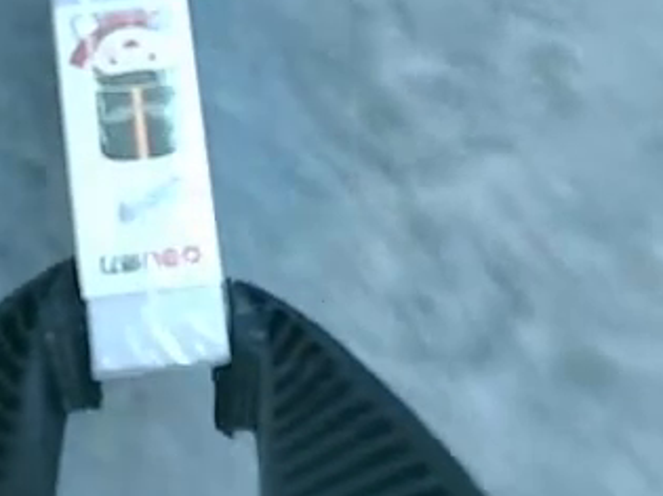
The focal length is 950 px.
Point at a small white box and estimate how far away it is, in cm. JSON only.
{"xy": [146, 230], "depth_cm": 11.3}
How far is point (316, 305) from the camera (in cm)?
14.0
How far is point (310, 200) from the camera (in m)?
0.141
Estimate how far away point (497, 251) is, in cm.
14.0
